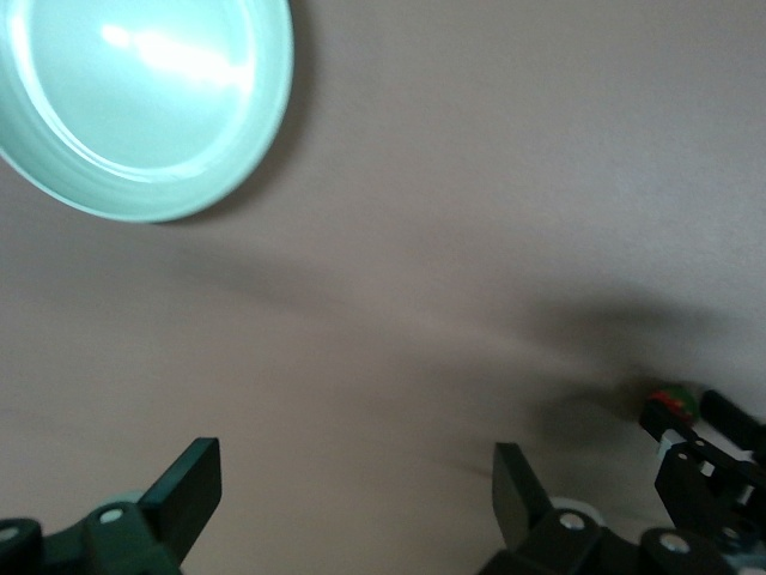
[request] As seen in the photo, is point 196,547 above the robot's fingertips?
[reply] No.
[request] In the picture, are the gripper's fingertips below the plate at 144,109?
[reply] Yes.
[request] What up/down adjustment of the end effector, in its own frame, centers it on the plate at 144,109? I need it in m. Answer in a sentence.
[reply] The up/down offset of the plate at 144,109 from the tool axis, in gripper coordinates, is 0.163 metres up.
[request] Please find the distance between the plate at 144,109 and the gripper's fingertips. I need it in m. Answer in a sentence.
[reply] The distance from the fingertips to the plate at 144,109 is 0.251 metres.
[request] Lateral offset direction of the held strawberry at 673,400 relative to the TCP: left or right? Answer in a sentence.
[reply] Relative to my fingers, the held strawberry at 673,400 is on my right.
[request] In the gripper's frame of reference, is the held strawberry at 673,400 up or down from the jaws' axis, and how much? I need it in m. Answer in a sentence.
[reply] The up/down move of the end effector in its own frame that lines it up with the held strawberry at 673,400 is 0.021 metres down.
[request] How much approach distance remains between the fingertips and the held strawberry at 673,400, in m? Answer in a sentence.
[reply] Counting only the direction the gripper points, the held strawberry at 673,400 is ahead of the jaw tips by 0.139 metres.
